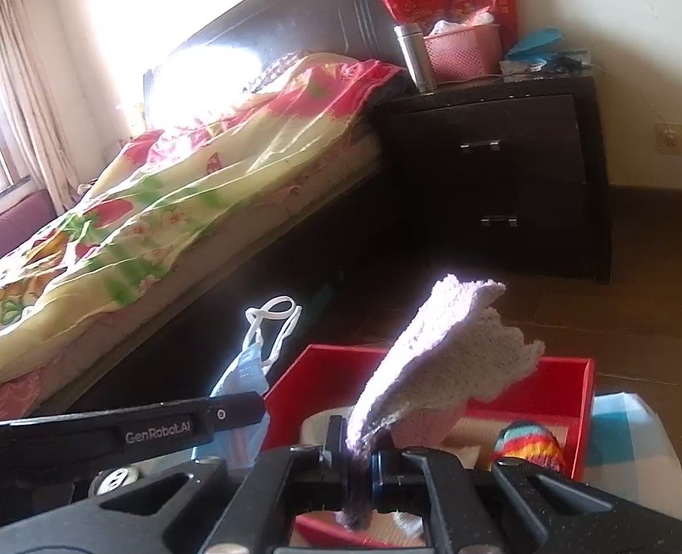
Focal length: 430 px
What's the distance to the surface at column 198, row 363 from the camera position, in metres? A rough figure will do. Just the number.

0.71

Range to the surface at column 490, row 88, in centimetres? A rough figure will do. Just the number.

83

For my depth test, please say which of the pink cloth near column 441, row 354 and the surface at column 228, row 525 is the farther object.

pink cloth near column 441, row 354

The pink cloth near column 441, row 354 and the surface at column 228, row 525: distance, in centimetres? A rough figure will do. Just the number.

8

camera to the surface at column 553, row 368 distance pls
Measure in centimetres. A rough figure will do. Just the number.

31

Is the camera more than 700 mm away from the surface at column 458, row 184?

Yep.

